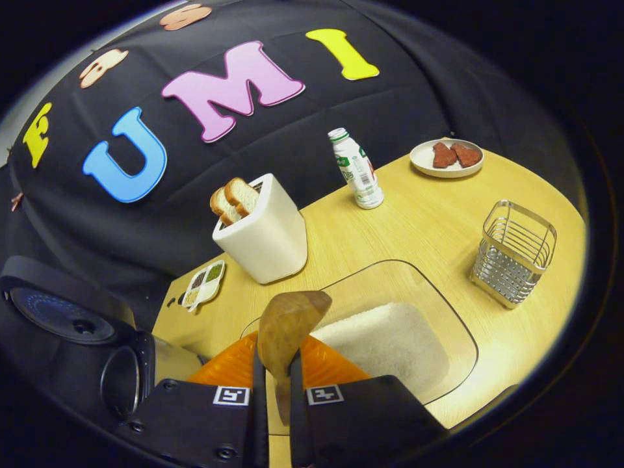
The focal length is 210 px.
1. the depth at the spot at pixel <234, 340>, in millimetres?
The spot at pixel <234, 340> sits about 327 mm away.
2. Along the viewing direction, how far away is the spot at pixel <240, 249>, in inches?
About 14.3 in from the camera.
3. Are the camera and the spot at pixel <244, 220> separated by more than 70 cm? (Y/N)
N.
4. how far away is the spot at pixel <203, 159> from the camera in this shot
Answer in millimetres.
The depth is 535 mm.
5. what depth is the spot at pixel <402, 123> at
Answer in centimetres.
Roughly 63.0 cm.
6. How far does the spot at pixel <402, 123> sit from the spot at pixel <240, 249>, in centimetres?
Estimated: 74.9 cm.
